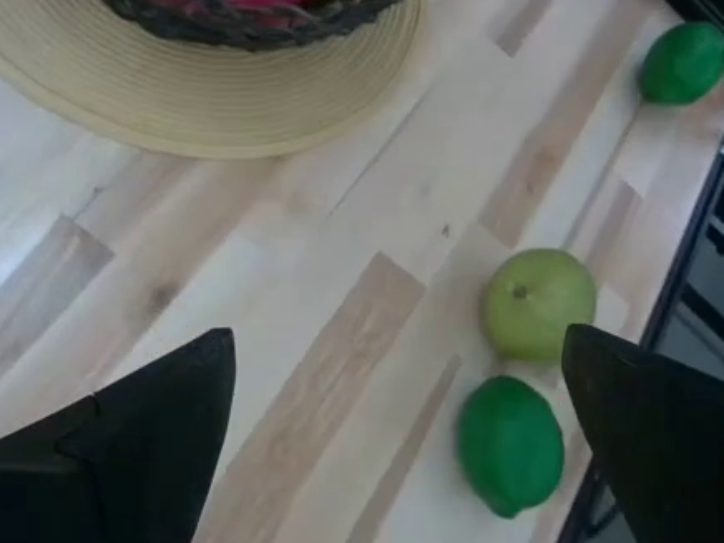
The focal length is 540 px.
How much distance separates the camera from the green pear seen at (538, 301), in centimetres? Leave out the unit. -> 35.7
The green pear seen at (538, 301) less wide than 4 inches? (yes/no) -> Yes.
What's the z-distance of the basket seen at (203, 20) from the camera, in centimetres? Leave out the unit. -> 28.6
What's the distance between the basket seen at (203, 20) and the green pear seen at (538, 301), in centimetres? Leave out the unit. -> 26.6
